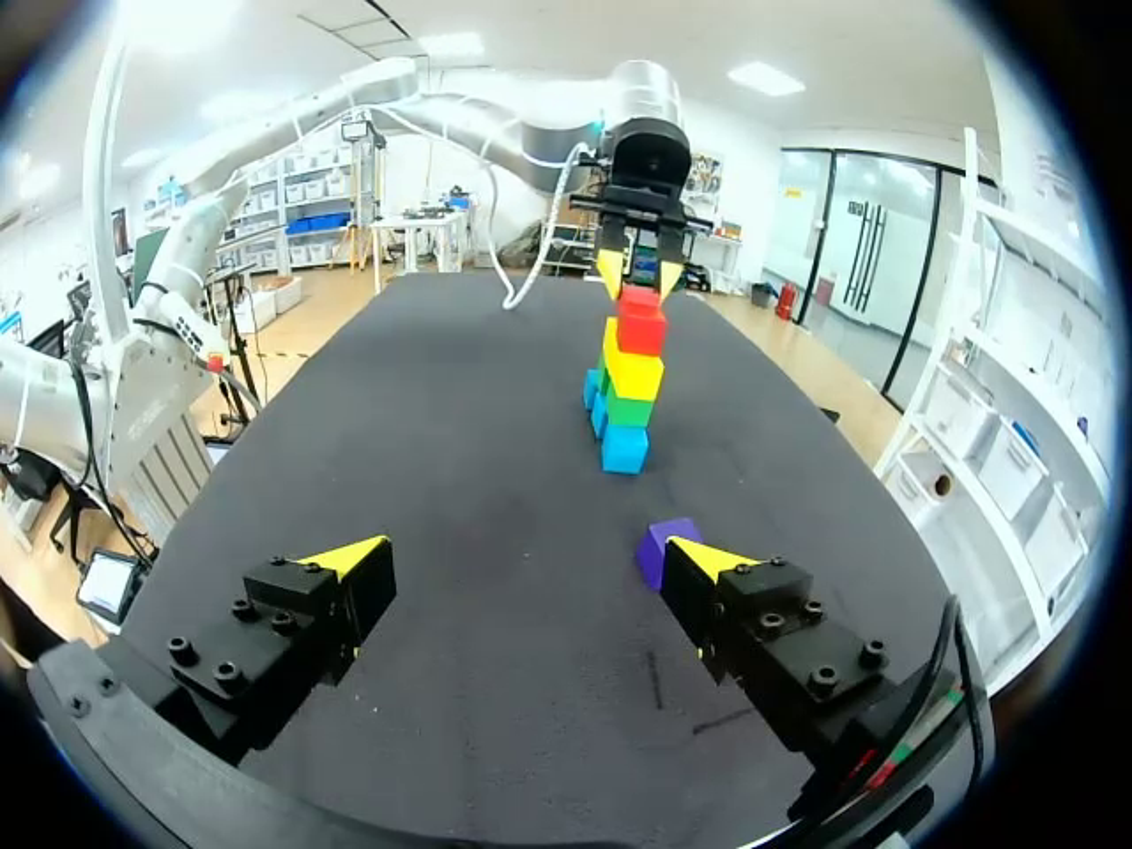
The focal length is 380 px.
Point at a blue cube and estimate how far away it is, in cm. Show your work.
Pixel: (627, 443)
Edges: (602, 449), (648, 449)
Size in pixels = 648 - 602 = 46 px
Physical size: about 3.6 cm
Depth = focal length * physical size / size in pixels = 380 * 3.6 / 46 = 29.7 cm
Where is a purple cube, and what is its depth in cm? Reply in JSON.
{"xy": [650, 552], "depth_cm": 20.5}
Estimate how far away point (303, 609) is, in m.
0.056
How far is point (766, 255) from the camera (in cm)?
423.0
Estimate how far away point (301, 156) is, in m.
3.156
